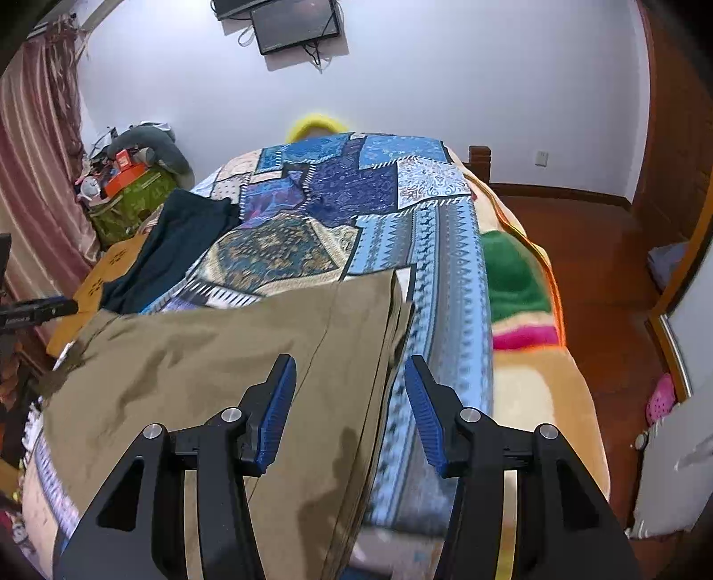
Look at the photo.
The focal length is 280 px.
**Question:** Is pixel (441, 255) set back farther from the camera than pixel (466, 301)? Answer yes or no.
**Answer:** Yes.

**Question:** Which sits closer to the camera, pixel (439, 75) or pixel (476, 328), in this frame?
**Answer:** Pixel (476, 328).

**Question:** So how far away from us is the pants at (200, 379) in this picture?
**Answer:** ~211mm.

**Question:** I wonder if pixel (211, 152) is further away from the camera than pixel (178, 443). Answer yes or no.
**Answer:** Yes.

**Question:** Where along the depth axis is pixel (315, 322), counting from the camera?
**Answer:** ~262mm.

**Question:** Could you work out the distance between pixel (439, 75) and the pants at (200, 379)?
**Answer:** ~1468mm.

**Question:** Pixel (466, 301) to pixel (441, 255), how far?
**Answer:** ~79mm.

